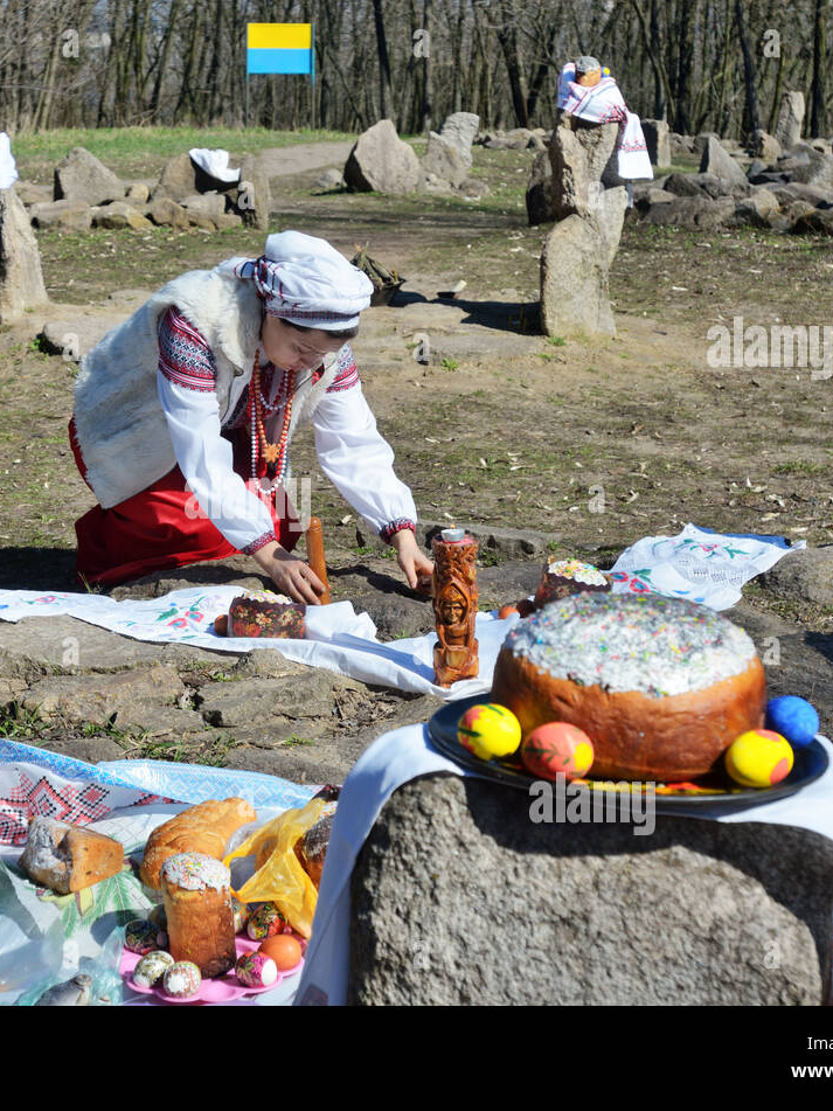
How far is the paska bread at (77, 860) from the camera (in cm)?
331.2
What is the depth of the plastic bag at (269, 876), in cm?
311.1
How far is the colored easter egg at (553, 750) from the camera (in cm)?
208.4
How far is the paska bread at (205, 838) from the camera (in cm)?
336.1
